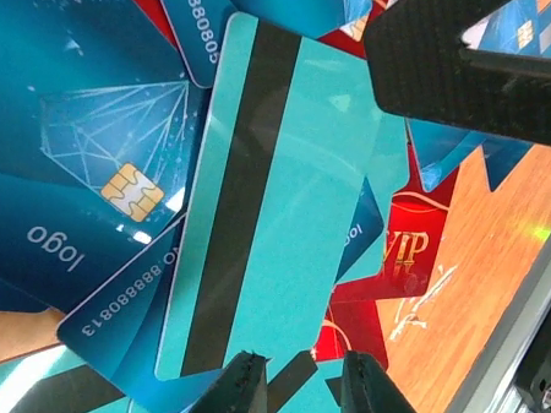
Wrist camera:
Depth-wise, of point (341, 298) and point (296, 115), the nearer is point (296, 115).
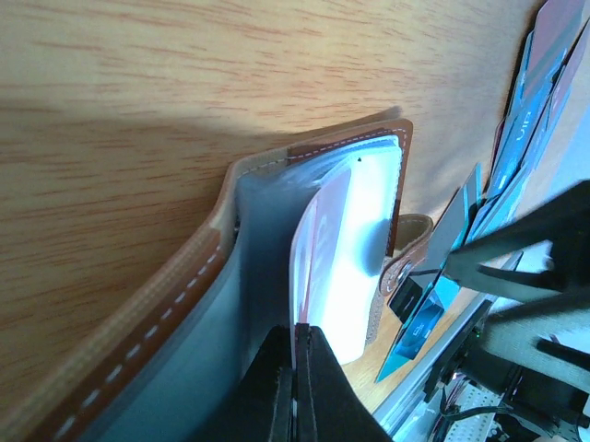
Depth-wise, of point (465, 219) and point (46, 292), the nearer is point (46, 292).
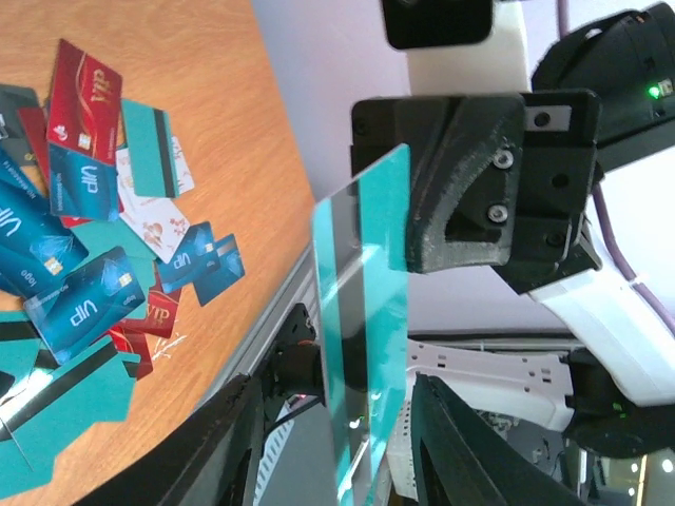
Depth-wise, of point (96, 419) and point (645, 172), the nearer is point (96, 419).
